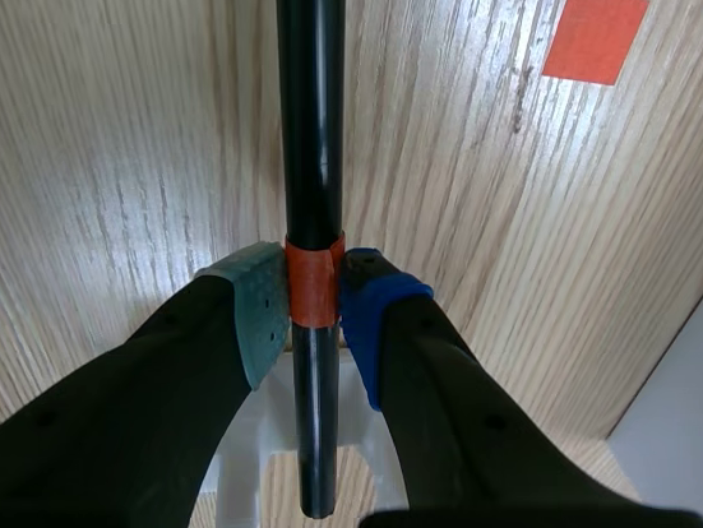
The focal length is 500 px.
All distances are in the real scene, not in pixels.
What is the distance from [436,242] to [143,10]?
0.091 meters

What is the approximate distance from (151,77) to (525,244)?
10.8 centimetres

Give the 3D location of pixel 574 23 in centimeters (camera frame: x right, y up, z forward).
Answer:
(4.9, 5.3, 10.6)

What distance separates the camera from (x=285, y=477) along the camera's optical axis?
0.718 ft

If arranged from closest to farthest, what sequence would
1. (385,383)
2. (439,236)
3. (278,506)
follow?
(385,383) < (439,236) < (278,506)

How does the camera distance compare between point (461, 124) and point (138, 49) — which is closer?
point (138, 49)

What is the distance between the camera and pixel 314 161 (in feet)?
0.302

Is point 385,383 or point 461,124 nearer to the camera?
point 385,383

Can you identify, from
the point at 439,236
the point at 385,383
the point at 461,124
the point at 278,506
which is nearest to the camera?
the point at 385,383

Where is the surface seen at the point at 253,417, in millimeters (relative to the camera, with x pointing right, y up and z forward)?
(-29, -45, 147)

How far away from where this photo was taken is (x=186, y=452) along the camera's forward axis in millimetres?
80

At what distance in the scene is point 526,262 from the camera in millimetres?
152

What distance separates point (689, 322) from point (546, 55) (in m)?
0.128

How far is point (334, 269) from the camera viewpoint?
10.6 cm

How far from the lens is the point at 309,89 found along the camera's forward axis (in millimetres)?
85

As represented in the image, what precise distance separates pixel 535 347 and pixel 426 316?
11.3 cm

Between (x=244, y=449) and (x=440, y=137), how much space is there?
0.325 ft

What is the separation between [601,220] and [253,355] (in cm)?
10.8

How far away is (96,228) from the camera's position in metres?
0.123

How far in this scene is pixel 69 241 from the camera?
0.409 feet

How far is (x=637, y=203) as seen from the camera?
0.142m

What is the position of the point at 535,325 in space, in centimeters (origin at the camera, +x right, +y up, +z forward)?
(6.4, -2.2, 17.3)
